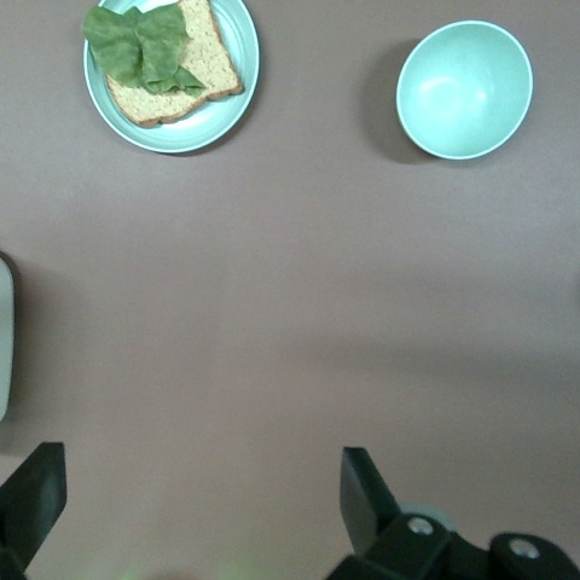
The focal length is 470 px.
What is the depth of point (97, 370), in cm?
62.5
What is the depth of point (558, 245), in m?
0.55
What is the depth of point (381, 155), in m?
0.55
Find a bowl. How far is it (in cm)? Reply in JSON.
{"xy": [464, 90], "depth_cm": 51.6}
